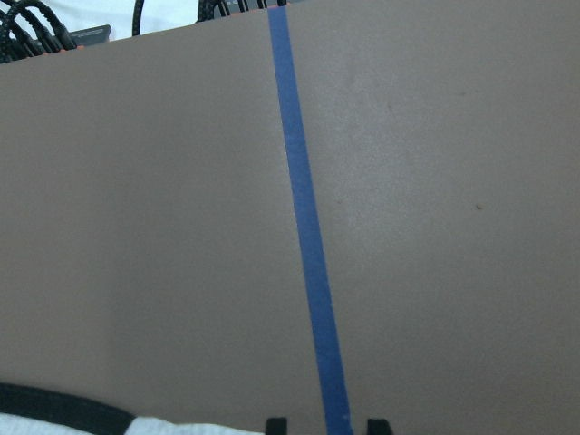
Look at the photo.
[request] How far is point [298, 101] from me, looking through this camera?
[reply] 217 millimeters
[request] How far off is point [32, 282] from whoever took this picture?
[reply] 200 millimeters
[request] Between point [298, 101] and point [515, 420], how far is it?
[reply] 169 millimeters
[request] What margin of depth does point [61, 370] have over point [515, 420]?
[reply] 26 millimeters
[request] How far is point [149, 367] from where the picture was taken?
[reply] 180 millimeters
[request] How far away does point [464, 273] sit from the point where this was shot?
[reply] 179 millimeters
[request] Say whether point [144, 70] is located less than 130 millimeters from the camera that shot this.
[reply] nope
